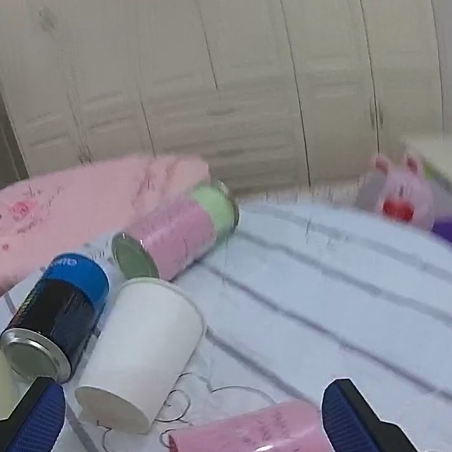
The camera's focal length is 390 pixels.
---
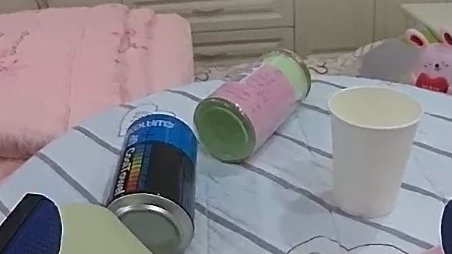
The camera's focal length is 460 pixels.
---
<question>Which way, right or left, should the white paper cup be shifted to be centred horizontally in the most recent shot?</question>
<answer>left</answer>
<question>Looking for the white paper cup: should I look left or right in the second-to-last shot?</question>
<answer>left</answer>
